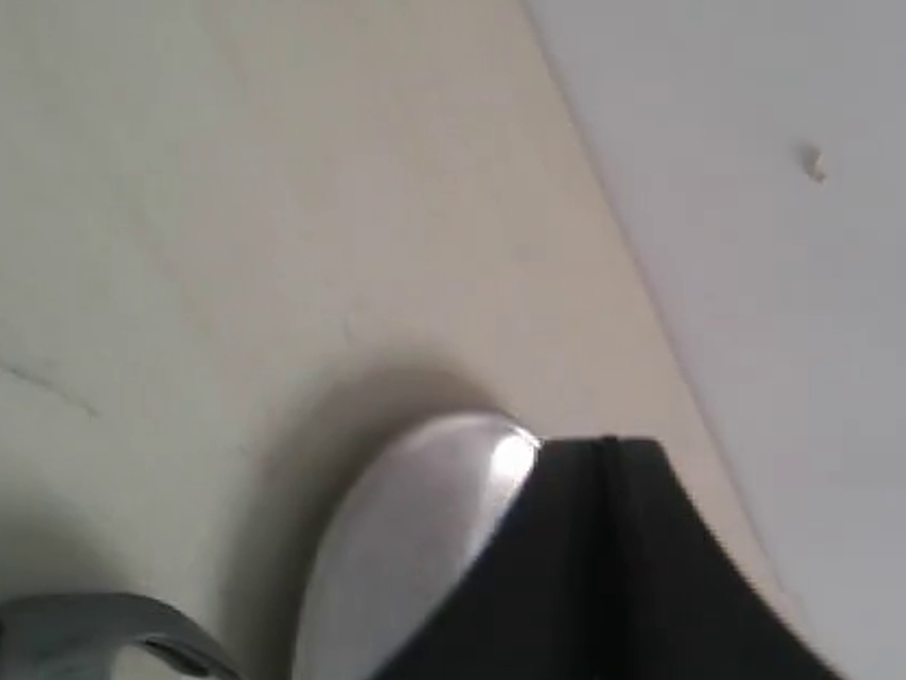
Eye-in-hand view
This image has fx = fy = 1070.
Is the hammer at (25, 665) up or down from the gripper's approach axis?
down
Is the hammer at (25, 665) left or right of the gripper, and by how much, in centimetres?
left by 14.6 centimetres
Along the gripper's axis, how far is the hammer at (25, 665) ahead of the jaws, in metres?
0.117 metres
